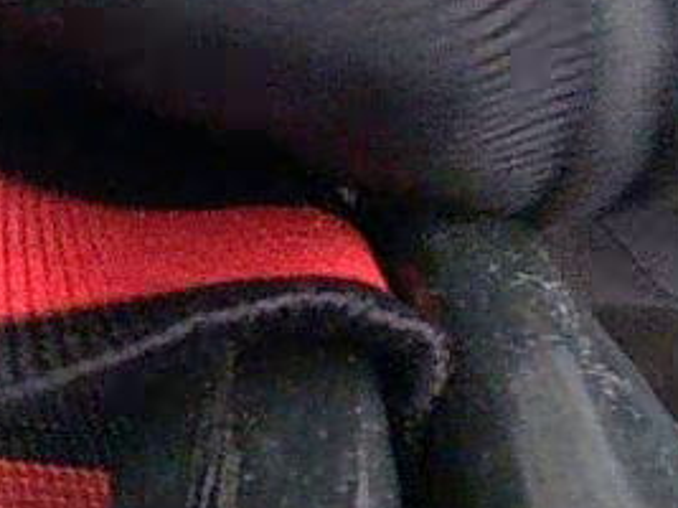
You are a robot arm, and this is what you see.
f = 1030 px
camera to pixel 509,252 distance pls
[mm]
76 mm
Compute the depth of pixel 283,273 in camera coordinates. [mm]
65 mm
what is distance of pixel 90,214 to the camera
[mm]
72 mm
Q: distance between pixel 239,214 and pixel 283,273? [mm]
9 mm
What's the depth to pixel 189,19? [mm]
64 mm
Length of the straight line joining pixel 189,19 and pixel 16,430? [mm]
30 mm
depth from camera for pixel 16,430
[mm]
67 mm
